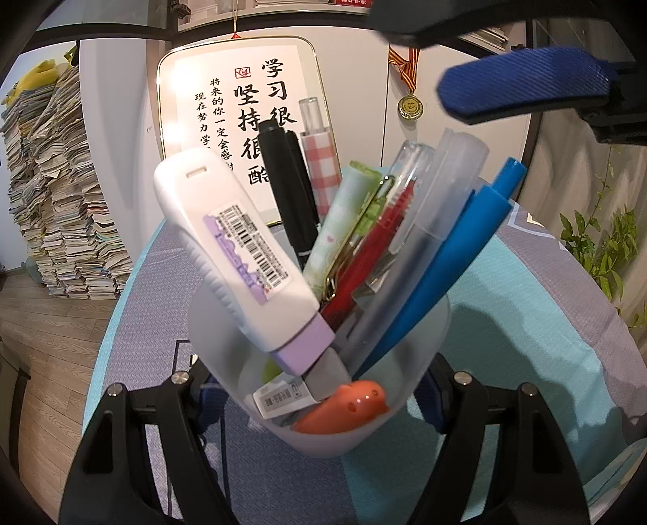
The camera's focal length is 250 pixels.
distance from camera to the purple cap near (305, 345)? (Unit: centimetres) Digits only. Answer: 7.0
Is the camera more than 3 centimeters away from the blue pen near (457, 258)? Yes or no? Answer: yes
What distance is there between the blue pen near (457, 258) and the purple cap near (305, 345)? (Unit: centimetres) Digits only. Answer: 4.9
Less than 16 centimeters from the camera: is that where the label near (279, 397) is? Yes or no? Answer: yes
Between the gold clip near (331, 285) and the red pen near (375, 250), what's the distance? (Unit: centimetres) Digits only. Answer: 1.9
What distance separates the spot at (129, 310) from the camera? (Unit: centimetres) Digits only. Answer: 16.6
What is the depth value of the frosted plastic cup near (325, 446)? (Unit: centimetres) Digits only. Answer: 5.8
Depth ordering question: the red pen near (375, 250) in front of the spot at (393, 153) relative to the camera? Yes or no? Answer: yes
